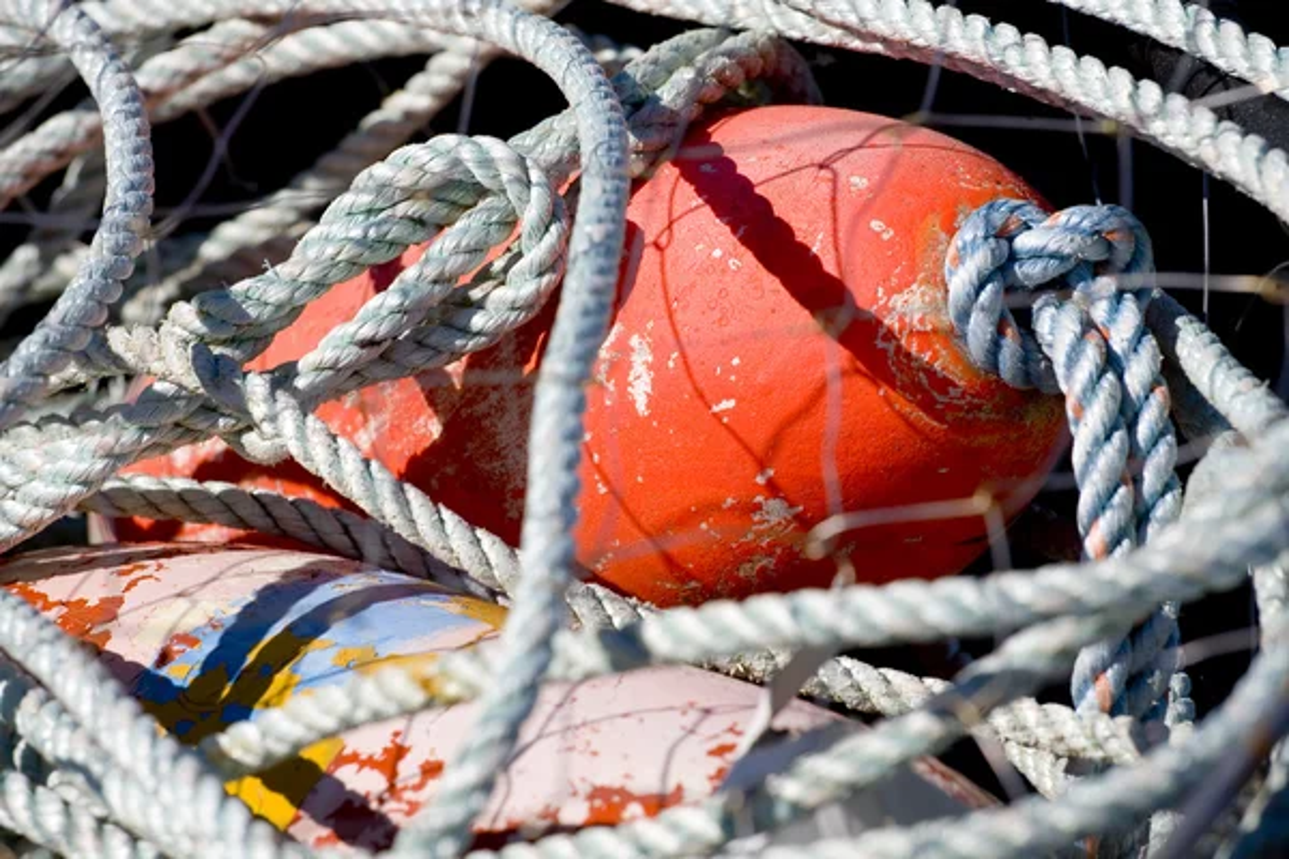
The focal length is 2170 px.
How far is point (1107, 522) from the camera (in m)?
0.557
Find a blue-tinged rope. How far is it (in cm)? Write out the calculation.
Pixel: (1096, 398)
Edges: (1032, 205), (1165, 711)
Size in the image = √((1165 − 1032)² + (711 − 205)²) = 523 px
Real size ≈ 13.7 cm
Distance = focal length × real size / size in the image = 2170 × 13.7 / 523 = 56.8 cm
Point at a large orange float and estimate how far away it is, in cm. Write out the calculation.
Pixel: (731, 372)
Edges: (119, 527), (1034, 198)
Size in the image = √((1034 − 119)² + (527 − 198)²) = 972 px
Real size ≈ 26.6 cm
Distance = focal length × real size / size in the image = 2170 × 26.6 / 972 = 59.4 cm
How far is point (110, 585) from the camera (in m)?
0.592
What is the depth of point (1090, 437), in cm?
55.8
